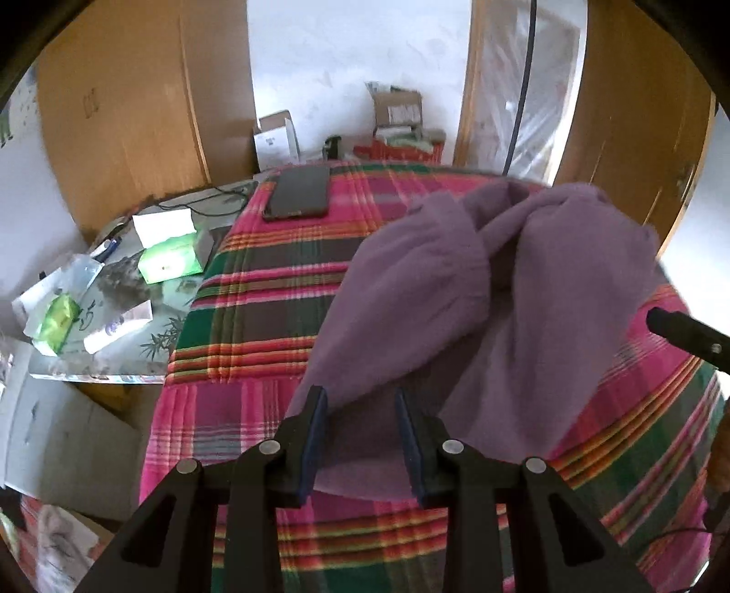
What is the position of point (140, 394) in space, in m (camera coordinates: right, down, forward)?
(-0.896, 0.301, 0.842)

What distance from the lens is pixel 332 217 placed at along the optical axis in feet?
0.993

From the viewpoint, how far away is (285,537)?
0.120 m

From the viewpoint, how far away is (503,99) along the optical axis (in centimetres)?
107.2

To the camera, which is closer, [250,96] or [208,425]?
[208,425]

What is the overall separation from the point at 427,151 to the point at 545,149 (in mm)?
1123

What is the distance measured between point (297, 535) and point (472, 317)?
6.49 inches

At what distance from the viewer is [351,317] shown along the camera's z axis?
0.150 m

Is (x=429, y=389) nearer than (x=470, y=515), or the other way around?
(x=470, y=515)

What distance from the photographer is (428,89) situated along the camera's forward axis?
905 millimetres

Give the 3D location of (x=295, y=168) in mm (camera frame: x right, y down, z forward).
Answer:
(-106, -242, 391)

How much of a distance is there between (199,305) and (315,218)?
0.161 metres

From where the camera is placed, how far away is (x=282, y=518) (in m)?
0.127

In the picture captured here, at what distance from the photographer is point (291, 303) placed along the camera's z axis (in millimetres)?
223

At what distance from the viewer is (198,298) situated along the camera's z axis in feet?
0.731

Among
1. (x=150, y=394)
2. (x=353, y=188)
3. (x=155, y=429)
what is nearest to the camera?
(x=155, y=429)

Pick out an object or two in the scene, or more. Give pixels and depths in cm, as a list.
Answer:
- purple fleece garment (456, 297): 15.8 cm
- dark flat phone (299, 192): 33.3 cm

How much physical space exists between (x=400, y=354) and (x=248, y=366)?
111 mm
